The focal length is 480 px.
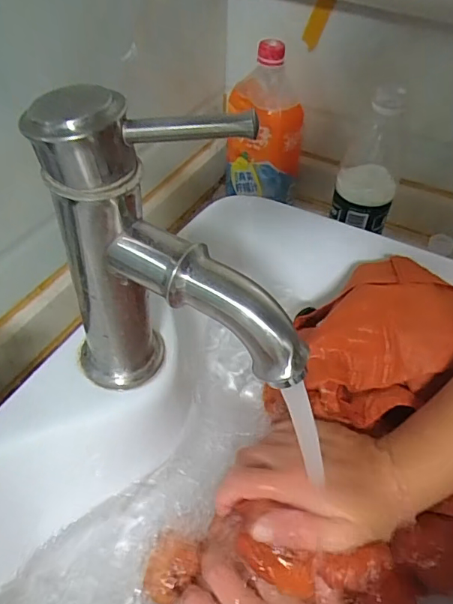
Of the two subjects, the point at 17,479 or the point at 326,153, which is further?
the point at 326,153

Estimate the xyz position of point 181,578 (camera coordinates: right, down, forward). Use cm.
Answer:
(-3.0, 18.3, 31.8)

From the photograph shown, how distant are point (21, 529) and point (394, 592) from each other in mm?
247

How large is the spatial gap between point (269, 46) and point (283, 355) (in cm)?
41.3

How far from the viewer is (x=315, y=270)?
48.0 centimetres

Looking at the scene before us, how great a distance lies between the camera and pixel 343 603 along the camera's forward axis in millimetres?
296

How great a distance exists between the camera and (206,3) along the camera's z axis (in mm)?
556

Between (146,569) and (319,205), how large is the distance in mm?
526

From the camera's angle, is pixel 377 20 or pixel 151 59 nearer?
pixel 377 20

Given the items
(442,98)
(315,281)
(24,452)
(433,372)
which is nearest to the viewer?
(24,452)

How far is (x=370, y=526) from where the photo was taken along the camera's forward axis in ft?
0.980

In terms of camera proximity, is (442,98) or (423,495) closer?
(423,495)

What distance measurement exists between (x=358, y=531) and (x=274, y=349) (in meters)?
0.145

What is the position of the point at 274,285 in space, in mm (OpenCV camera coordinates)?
(50, -17, 498)

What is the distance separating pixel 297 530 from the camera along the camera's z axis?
0.299 meters

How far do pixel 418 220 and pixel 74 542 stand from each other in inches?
21.79

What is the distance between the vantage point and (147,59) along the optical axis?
1.909 feet

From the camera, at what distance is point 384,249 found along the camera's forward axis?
45.2 cm

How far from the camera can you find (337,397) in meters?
0.381

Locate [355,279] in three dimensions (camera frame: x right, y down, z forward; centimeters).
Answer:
(10.7, -1.8, 40.0)

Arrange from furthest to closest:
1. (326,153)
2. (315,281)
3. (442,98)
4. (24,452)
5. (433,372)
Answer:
(326,153) > (442,98) > (315,281) > (433,372) > (24,452)

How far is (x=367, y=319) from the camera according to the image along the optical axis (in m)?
0.368

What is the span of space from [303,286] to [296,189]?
0.249 metres
